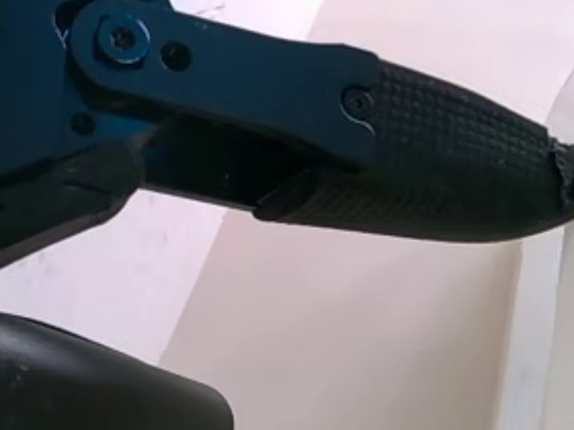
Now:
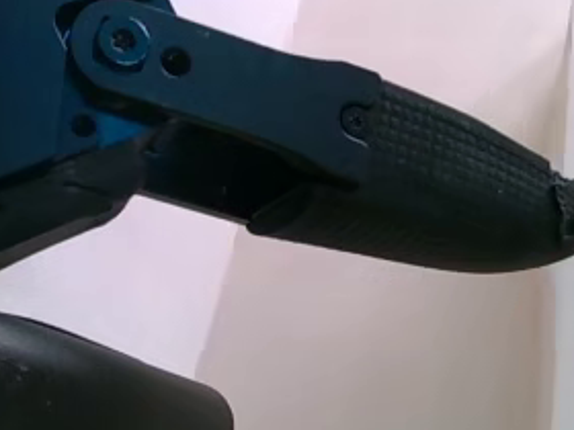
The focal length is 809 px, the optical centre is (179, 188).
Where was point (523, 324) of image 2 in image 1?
out of view
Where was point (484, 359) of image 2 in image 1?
out of view
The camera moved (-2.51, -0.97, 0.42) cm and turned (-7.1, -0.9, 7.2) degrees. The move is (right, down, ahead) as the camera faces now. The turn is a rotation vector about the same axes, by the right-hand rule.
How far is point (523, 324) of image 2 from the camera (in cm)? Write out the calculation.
Same point in image 1: out of view, so can't triangulate
Estimated depth: about 79.7 cm
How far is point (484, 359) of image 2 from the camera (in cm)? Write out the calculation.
Same point in image 1: out of view, so can't triangulate
Estimated depth: about 79.9 cm
